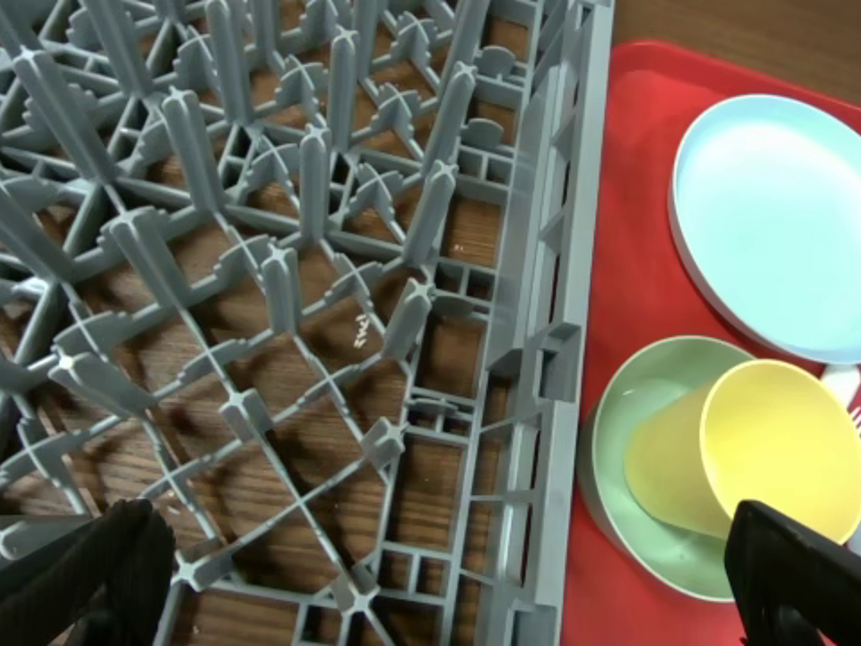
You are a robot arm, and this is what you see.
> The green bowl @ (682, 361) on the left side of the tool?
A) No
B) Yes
A) No
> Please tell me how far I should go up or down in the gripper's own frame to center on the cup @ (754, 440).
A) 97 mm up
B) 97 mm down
B) 97 mm down
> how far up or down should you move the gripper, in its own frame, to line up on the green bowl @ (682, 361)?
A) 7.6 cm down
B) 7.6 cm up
A) 7.6 cm down
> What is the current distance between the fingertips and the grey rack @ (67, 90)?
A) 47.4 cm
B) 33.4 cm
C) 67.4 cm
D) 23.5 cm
D) 23.5 cm
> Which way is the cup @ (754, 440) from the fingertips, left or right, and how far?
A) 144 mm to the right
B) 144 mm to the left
A) 144 mm to the right
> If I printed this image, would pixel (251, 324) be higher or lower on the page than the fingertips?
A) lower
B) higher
B) higher
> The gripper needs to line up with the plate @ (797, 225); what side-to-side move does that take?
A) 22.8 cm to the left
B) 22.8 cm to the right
B) 22.8 cm to the right
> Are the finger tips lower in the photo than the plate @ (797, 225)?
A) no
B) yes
B) yes
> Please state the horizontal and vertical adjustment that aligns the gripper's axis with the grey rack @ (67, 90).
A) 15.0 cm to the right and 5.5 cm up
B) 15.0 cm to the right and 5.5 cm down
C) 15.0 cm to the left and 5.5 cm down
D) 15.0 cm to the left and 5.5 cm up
D) 15.0 cm to the left and 5.5 cm up
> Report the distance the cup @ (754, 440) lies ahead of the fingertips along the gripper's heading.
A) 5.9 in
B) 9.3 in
A) 5.9 in
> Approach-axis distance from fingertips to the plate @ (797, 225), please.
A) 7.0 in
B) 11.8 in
B) 11.8 in
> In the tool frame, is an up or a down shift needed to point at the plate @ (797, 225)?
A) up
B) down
B) down
